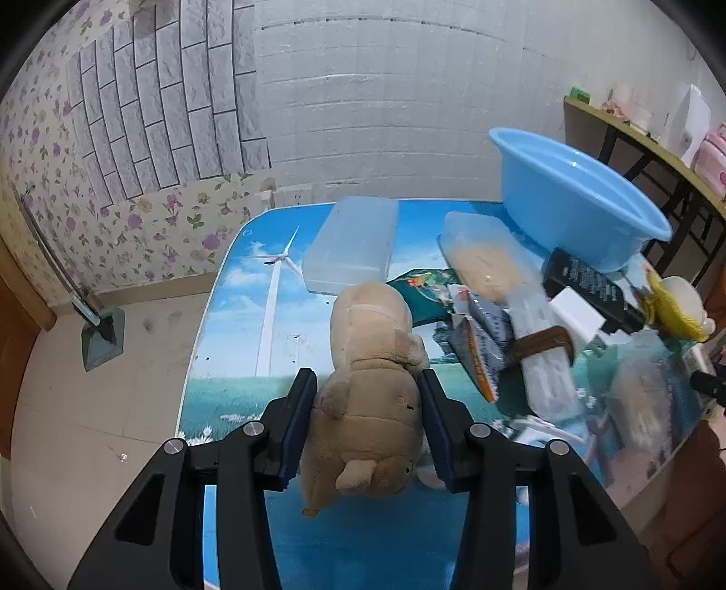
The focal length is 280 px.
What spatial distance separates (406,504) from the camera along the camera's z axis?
113mm

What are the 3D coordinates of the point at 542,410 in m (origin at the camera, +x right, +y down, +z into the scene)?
(0.087, 0.053, 0.109)

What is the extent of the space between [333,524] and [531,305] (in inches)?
6.26

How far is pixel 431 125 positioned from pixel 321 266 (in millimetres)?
655

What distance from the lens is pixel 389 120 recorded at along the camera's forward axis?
60.5 cm

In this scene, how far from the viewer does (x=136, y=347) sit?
30.93 inches

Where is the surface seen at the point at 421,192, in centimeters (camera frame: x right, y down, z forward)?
(17.2, -33.6, 78.2)

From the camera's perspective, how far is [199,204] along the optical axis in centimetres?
69.7

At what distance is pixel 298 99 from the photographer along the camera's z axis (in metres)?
0.53

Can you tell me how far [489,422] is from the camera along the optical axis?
140mm

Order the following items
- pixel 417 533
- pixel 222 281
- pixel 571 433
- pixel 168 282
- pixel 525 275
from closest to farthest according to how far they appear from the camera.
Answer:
pixel 417 533 → pixel 571 433 → pixel 525 275 → pixel 222 281 → pixel 168 282

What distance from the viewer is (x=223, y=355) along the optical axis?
0.17m

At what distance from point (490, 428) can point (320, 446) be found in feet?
0.18

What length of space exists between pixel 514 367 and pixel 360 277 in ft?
0.39

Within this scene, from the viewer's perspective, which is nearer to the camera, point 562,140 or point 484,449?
point 484,449

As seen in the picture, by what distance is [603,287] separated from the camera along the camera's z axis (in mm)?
185

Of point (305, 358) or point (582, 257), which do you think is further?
point (582, 257)
